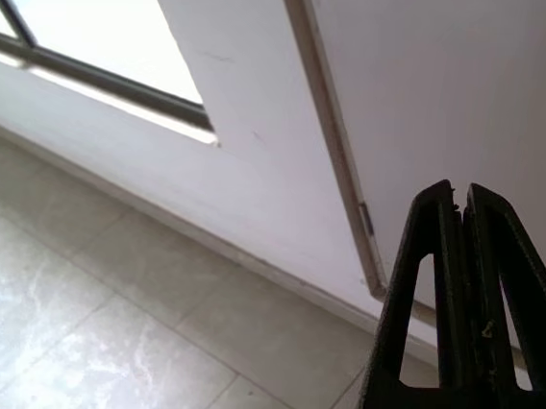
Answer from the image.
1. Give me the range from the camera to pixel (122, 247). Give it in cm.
234.2 cm
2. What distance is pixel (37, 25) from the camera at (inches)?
87.6 in
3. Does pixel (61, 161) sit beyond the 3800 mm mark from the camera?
No
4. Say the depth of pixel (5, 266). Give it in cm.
245.9 cm
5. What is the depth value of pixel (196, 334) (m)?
1.935 m
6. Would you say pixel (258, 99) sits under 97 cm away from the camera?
No
